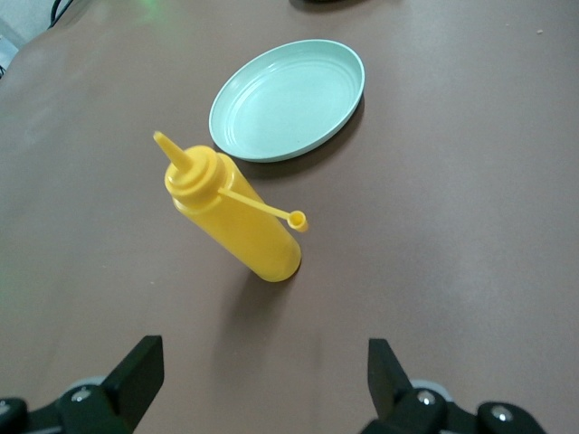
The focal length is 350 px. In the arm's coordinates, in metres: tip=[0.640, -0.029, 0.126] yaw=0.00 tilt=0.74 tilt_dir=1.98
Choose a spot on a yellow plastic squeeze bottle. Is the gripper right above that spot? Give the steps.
Yellow plastic squeeze bottle: pixel (210, 190)
Where the gripper would land: (334, 377)
Offset right in the picture ≈ -0.034 m
Offset up in the picture ≈ 0.090 m
Picture right, in the arm's axes = (cos(yaw), sin(yaw)) = (cos(0.00), sin(0.00)) = (1.000, 0.000)
Picture up, in the arm's axes = (-sin(yaw), cos(yaw)) = (0.000, 1.000)
Move = offset right · picture right + offset up · picture up = -0.034 · (1.000, 0.000) + 0.090 · (0.000, 1.000) = (-0.034, 0.090) m
New position = tip + move = (0.640, -0.029) + (-0.034, 0.090) = (0.606, 0.061) m
Distance to move = √((-0.034)² + 0.090²) = 0.096 m
Lined up (within 0.02 m)? 0.096 ≥ 0.02, so no
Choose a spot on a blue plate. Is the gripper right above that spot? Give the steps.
Blue plate: pixel (296, 94)
Where the gripper would land: (334, 377)
Offset right in the picture ≈ -0.022 m
Offset up in the picture ≈ 0.331 m
Picture right, in the arm's axes = (cos(yaw), sin(yaw)) = (cos(0.00), sin(0.00)) = (1.000, 0.000)
Picture up, in the arm's axes = (-sin(yaw), cos(yaw)) = (0.000, 1.000)
Move = offset right · picture right + offset up · picture up = -0.022 · (1.000, 0.000) + 0.331 · (0.000, 1.000) = (-0.022, 0.331) m
New position = tip + move = (0.640, -0.029) + (-0.022, 0.331) = (0.618, 0.302) m
Distance to move = √((-0.022)² + 0.331²) = 0.332 m
Lined up (within 0.02 m)? 0.332 ≥ 0.02, so no
